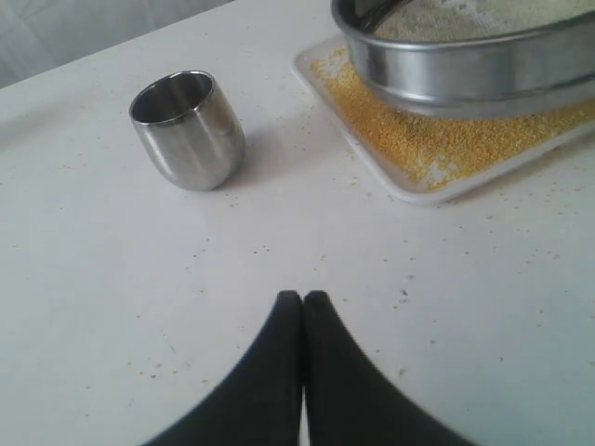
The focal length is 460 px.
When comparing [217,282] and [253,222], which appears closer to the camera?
[217,282]

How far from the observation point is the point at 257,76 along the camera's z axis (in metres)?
0.48

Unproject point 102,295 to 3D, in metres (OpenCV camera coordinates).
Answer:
(-0.136, 0.065, 0.323)

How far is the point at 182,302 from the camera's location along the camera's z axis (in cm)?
30.0

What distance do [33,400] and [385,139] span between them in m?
0.29

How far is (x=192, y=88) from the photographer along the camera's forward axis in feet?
1.20

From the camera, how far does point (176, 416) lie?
9.73 inches

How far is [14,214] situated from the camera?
42.3 cm

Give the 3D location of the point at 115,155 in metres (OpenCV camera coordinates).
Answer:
(-0.176, -0.046, 0.448)

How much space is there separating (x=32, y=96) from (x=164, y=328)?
46.7 centimetres

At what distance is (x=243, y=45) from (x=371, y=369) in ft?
1.68

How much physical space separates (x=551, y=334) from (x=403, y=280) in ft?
0.25

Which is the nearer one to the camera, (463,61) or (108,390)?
(463,61)

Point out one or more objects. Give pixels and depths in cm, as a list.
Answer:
- steel cup (188,128): 32.0 cm
- sieve (469,65): 23.9 cm

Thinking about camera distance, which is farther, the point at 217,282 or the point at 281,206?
the point at 281,206

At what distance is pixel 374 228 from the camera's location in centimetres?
30.1

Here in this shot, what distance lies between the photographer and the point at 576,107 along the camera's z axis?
1.077ft

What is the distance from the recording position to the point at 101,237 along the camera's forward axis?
1.205 ft
